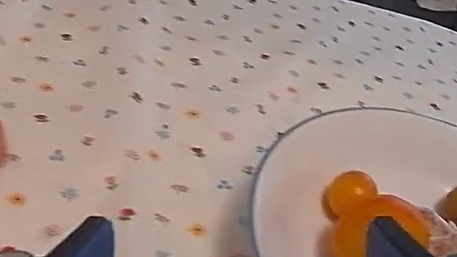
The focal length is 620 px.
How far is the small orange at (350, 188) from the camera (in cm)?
31.0
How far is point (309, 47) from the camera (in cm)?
45.8
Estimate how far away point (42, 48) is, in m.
0.364
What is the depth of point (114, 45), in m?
0.375
